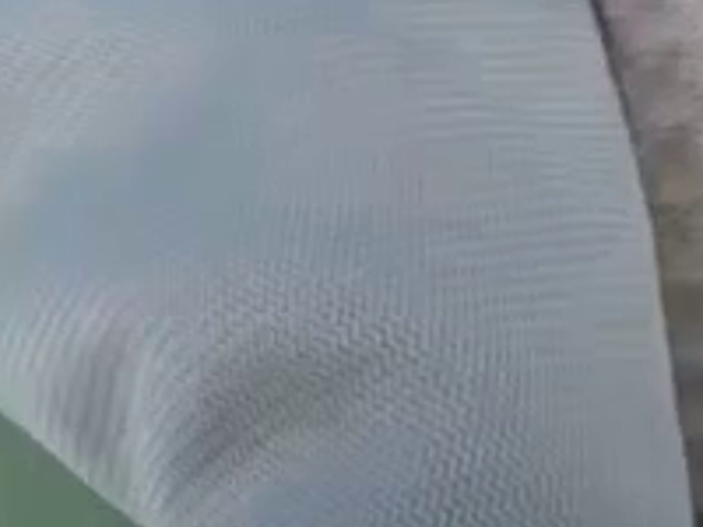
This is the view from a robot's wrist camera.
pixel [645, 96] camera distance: 4.2 inches
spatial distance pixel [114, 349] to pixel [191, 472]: 0.5 inches
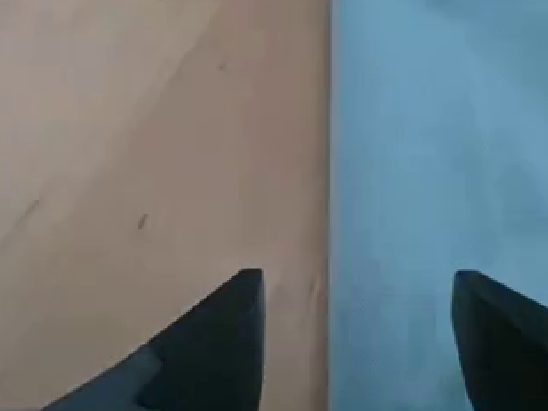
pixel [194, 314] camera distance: 3.3 inches
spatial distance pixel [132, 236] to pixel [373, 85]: 2.8 inches
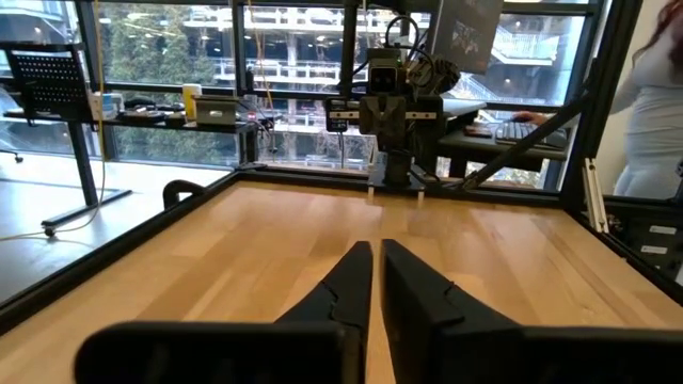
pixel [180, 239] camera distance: 20.4 inches
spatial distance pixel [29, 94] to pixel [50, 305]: 94.2 inches
